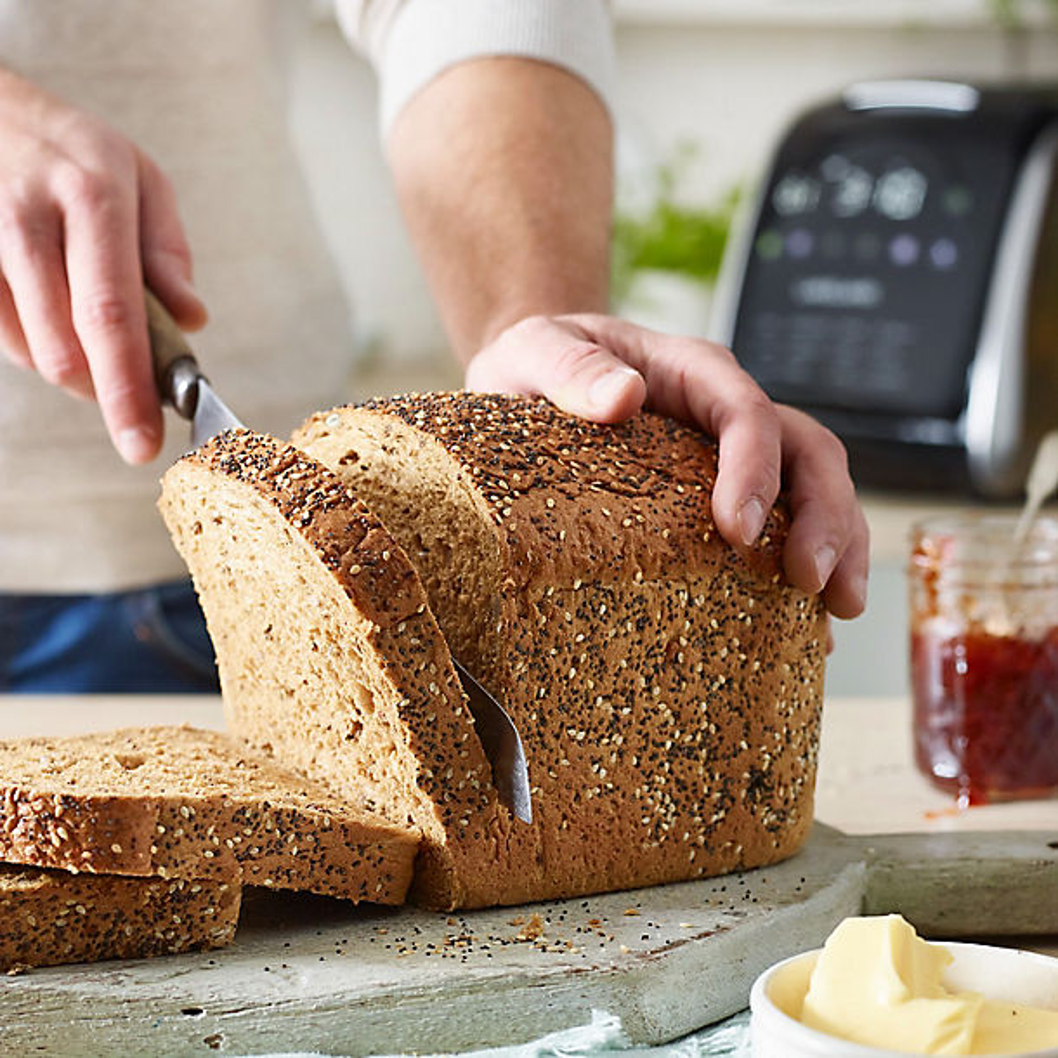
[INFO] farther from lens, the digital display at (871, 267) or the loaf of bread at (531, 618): the digital display
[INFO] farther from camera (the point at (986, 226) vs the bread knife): the point at (986, 226)
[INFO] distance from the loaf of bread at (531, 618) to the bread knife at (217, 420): 127mm
